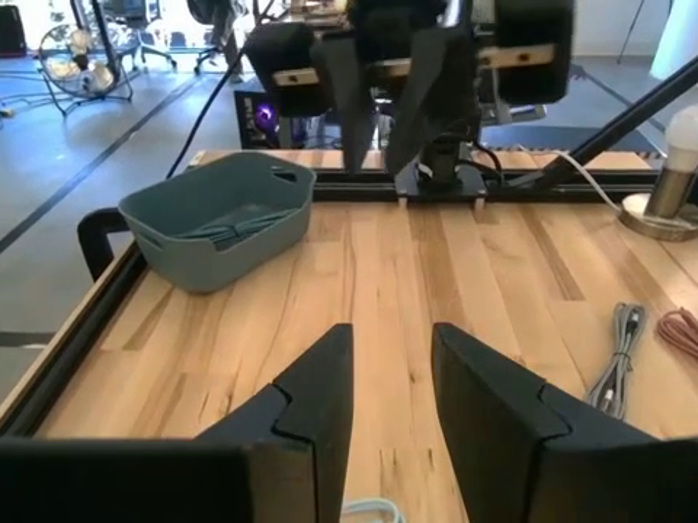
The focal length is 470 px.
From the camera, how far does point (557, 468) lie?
0.05m

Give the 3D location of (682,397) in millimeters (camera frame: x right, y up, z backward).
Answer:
(281, -114, -390)

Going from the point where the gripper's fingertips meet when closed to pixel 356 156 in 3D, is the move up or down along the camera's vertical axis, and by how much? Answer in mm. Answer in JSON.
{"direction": "up", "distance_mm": 78}

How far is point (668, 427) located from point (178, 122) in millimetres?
3602

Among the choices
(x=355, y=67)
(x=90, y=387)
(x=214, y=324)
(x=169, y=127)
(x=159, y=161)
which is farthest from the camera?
(x=169, y=127)

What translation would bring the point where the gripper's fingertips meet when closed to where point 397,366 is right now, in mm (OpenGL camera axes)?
(33, -75, -315)

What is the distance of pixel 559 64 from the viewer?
25.2cm

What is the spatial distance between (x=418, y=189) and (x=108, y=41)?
3761 millimetres

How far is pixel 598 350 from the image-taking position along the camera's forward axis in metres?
0.44

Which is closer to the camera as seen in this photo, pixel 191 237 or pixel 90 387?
pixel 90 387

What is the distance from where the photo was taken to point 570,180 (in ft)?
2.23

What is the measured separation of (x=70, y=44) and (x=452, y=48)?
4.15m

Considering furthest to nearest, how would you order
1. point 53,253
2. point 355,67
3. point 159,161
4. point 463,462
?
1. point 159,161
2. point 53,253
3. point 355,67
4. point 463,462

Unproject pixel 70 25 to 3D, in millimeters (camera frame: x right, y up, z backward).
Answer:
(-2137, 1813, -3605)

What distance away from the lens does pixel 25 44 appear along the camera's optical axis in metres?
4.02

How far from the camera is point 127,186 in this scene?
8.591 ft

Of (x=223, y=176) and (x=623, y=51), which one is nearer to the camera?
(x=223, y=176)

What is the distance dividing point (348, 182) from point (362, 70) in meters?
0.43

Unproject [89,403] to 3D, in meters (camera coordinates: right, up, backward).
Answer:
(-0.220, -0.120, -0.395)

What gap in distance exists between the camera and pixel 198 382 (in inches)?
16.22

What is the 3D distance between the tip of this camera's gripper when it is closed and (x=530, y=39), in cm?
20.9

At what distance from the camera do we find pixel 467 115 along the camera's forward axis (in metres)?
0.28

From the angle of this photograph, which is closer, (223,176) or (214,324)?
(214,324)

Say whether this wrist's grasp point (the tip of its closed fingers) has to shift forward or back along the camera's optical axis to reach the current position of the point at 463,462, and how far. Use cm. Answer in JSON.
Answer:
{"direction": "back", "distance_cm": 2.4}

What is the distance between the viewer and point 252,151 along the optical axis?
0.62 meters

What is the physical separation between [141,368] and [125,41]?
4.21 metres

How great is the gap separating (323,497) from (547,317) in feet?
1.50
